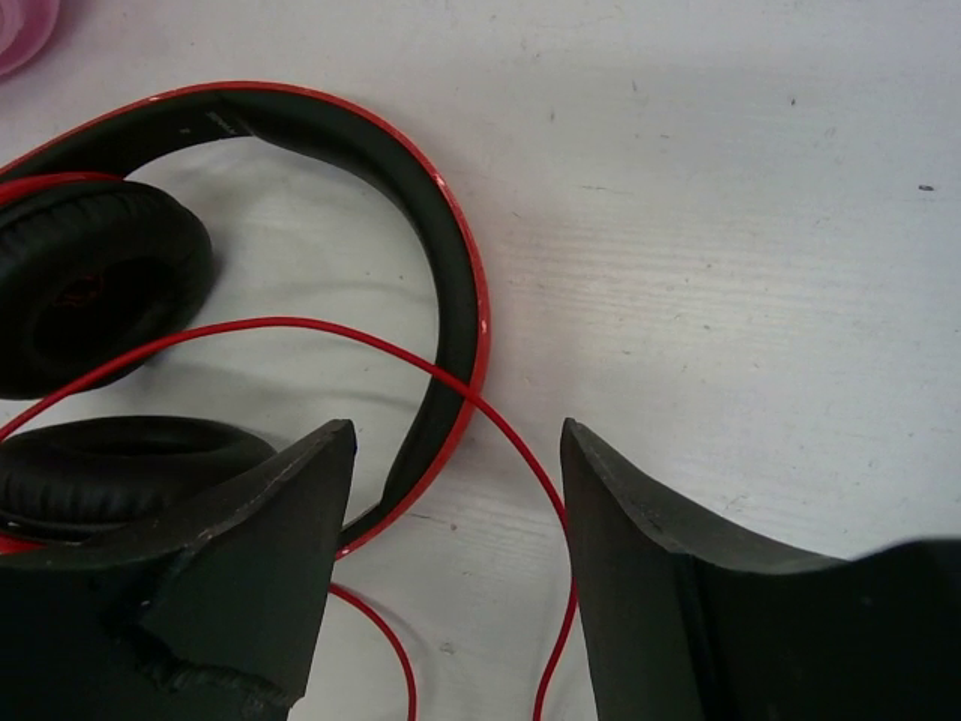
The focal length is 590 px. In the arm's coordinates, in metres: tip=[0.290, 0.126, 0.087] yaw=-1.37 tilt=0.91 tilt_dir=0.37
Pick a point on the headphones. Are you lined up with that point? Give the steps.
Headphones: at (105, 259)
Going straight down, the gripper lands at: (496, 419)
Gap right in the image ≈ -0.119 m
Gap up in the image ≈ 0.052 m
Image right, in the arm's axes = (cos(yaw), sin(yaw)) = (cos(-1.37), sin(-1.37)) = (0.199, -0.980)
Image up, in the arm's axes = (-sin(yaw), cos(yaw)) = (0.980, 0.199)
Move = gap right * image right + gap up * image up = -0.119 * (0.199, -0.980) + 0.052 * (0.980, 0.199) = (0.027, 0.127) m
Goal = tip + move = (0.290, 0.126) + (0.027, 0.127) = (0.317, 0.253) m
Length of the move = sqrt(0.027^2 + 0.127^2) = 0.130 m
Lined up (within 0.02 m)? 0.130 >= 0.02, so no
